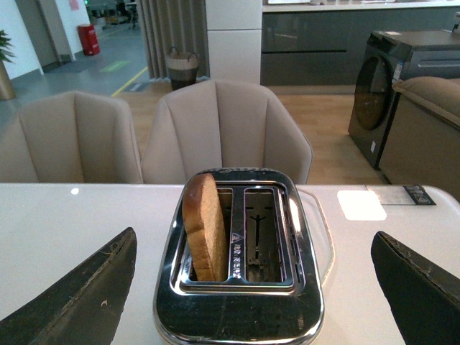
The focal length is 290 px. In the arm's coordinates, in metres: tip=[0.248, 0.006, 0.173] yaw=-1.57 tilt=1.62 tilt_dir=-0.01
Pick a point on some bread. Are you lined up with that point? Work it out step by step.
Bread: at (202, 211)
Going straight down, the gripper lands: below the image
Error right in the image ~ -0.037 m
Error up in the image ~ 0.151 m
Image right, in the arm's axes = (cos(yaw), sin(yaw)) = (cos(-1.57), sin(-1.57)) = (0.001, -1.000)
Image up, in the arm's axes = (-sin(yaw), cos(yaw)) = (1.000, 0.001)
Move = error right * image right + error up * image up = -0.037 * (0.001, -1.000) + 0.151 * (1.000, 0.001) = (0.151, 0.037) m
New position = tip + move = (0.248, 0.006) + (0.151, 0.037) = (0.399, 0.043) m
Distance to move = sqrt(0.151**2 + 0.037**2) = 0.155 m
Lined up (within 0.02 m)? 0.155 >= 0.02, so no
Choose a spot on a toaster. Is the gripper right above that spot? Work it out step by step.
Toaster: at (269, 302)
Going straight down, the gripper lands: below the image
Error right in the image ~ 0.021 m
Error up in the image ~ 0.085 m
Image right, in the arm's axes = (cos(yaw), sin(yaw)) = (cos(-1.57), sin(-1.57)) = (0.001, -1.000)
Image up, in the arm's axes = (-sin(yaw), cos(yaw)) = (1.000, 0.001)
Move = error right * image right + error up * image up = 0.021 * (0.001, -1.000) + 0.085 * (1.000, 0.001) = (0.085, -0.021) m
New position = tip + move = (0.248, 0.006) + (0.085, -0.021) = (0.333, -0.015) m
Distance to move = sqrt(0.085**2 + (-0.021)**2) = 0.088 m
Lined up (within 0.02 m)? 0.088 >= 0.02, so no
